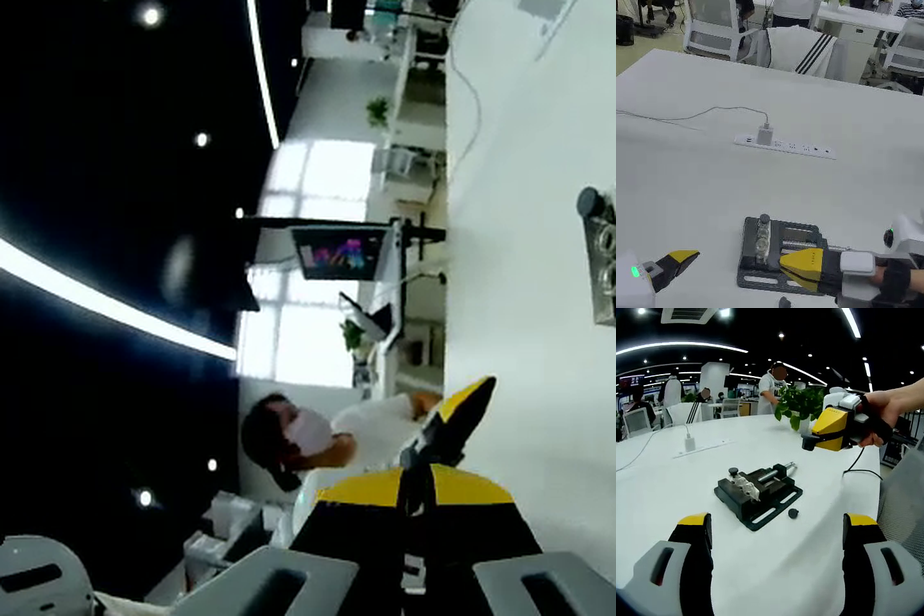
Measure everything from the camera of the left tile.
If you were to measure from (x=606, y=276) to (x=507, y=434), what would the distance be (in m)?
0.275

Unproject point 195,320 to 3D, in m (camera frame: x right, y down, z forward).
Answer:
(-1.265, 0.134, 3.746)

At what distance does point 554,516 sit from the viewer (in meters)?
0.210

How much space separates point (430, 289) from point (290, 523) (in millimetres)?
3104

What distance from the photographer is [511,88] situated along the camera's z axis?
36.5 centimetres

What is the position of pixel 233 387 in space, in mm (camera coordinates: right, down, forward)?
(-1064, 1069, 4664)

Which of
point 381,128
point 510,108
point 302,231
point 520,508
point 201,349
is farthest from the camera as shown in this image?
point 381,128

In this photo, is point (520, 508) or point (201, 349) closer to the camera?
point (520, 508)

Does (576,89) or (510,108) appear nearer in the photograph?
(576,89)

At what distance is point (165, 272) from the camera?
108.2cm

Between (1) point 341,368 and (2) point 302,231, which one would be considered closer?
(2) point 302,231

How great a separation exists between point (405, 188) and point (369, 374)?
2573 mm

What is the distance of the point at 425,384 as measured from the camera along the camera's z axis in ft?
6.694

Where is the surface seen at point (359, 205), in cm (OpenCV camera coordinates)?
(67.7, -142.2, 465.8)

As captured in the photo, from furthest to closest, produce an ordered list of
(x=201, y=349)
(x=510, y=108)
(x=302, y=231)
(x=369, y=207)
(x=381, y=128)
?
(x=369, y=207), (x=381, y=128), (x=201, y=349), (x=302, y=231), (x=510, y=108)

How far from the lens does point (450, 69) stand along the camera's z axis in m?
0.784

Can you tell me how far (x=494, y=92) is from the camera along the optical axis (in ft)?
1.436

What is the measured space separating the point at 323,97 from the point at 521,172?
5.573 meters

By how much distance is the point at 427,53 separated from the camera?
2.928 metres

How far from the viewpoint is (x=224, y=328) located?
4.449m

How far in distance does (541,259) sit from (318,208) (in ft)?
15.225

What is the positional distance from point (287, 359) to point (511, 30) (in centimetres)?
445.3

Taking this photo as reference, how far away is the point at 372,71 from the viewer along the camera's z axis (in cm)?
480.8
